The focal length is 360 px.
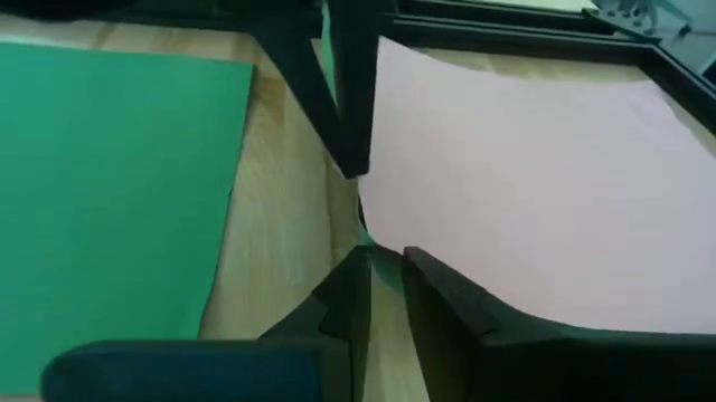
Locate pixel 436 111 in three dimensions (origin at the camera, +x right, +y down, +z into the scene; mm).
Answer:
(61, -71, 279)

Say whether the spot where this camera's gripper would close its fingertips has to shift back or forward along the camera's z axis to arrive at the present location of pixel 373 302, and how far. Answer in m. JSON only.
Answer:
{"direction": "forward", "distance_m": 0.062}

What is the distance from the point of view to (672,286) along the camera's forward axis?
20.3 cm

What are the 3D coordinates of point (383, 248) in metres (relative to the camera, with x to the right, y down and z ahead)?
(0.014, 0.023, 0.192)

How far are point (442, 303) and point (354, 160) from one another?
0.217ft

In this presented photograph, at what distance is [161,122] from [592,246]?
0.273m

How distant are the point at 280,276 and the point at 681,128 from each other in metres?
0.357

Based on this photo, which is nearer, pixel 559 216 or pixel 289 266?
pixel 289 266

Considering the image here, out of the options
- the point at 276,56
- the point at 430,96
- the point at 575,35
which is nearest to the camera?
the point at 276,56

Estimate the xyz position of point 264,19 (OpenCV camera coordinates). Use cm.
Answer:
(-2.6, -5.3, 10.3)

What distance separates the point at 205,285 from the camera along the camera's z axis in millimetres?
165

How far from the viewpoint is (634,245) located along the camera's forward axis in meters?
0.219

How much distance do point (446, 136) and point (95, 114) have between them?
0.230 m

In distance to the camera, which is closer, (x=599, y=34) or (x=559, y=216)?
(x=559, y=216)

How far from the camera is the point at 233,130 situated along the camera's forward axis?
9.18 inches

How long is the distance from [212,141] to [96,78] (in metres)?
0.102

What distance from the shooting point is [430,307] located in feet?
0.270

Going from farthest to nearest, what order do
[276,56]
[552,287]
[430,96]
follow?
[430,96] → [552,287] → [276,56]

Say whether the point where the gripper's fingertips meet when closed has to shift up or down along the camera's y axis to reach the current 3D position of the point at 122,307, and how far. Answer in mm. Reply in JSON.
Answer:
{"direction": "down", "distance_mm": 25}

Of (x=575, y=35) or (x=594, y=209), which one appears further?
(x=575, y=35)

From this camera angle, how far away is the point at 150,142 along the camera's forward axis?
21.7cm

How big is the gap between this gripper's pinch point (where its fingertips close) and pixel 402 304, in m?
0.071

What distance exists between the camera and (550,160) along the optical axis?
0.855ft

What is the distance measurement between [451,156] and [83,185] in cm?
21.6

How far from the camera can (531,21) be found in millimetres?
383

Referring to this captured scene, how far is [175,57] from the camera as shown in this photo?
27.5 cm

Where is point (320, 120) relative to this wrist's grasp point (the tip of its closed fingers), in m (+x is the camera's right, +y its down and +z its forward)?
(-0.022, -0.046, 0.010)
